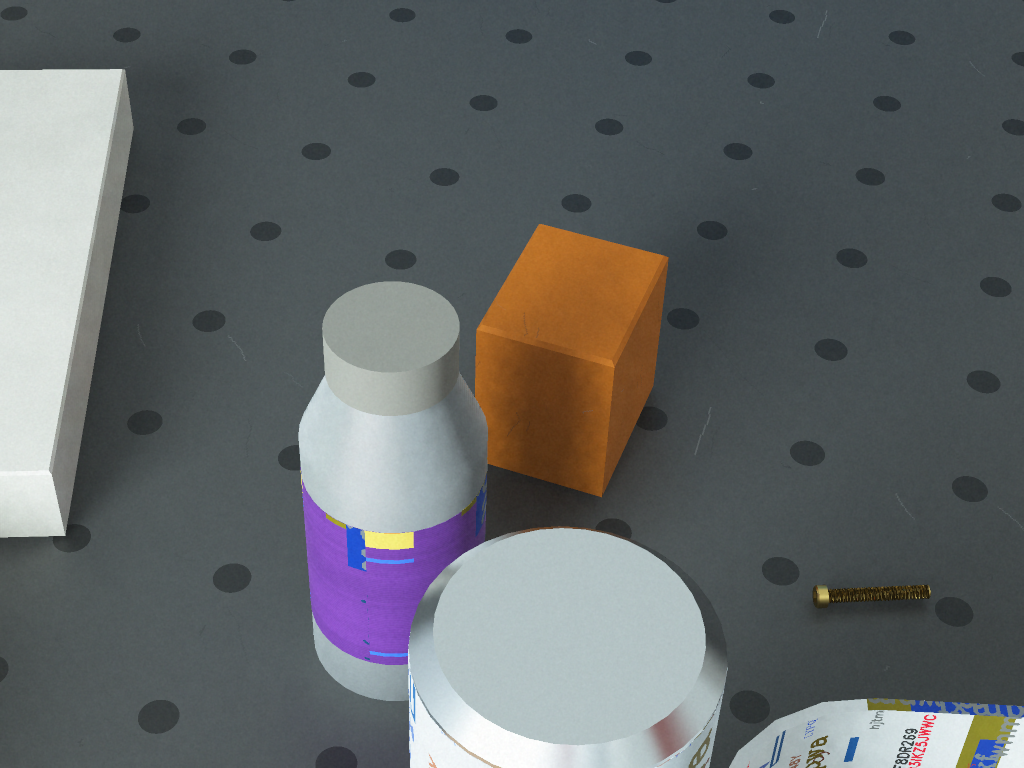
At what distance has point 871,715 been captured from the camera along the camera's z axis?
38.9 cm

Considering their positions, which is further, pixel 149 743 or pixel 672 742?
pixel 149 743

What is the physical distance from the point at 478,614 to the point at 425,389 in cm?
9.6

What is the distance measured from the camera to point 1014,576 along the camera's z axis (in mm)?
472

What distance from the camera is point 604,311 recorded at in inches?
18.38

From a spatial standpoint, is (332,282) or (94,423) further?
(332,282)

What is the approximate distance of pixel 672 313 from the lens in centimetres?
54.7

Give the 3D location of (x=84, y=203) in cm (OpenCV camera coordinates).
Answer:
(-13.3, -5.6, 53.7)

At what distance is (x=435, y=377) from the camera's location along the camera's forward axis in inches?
14.70

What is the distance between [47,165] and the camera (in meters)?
0.55

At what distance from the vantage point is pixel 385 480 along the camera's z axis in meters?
0.38

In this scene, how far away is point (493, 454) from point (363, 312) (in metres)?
0.12

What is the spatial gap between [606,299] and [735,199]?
13.7 centimetres

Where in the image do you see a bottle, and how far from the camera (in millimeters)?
(387,477), 383 millimeters

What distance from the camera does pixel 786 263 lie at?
22.32 inches

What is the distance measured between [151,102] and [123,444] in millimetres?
173

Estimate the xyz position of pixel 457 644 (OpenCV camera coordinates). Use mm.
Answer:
(-9, 42, 282)

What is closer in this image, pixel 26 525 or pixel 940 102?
pixel 26 525
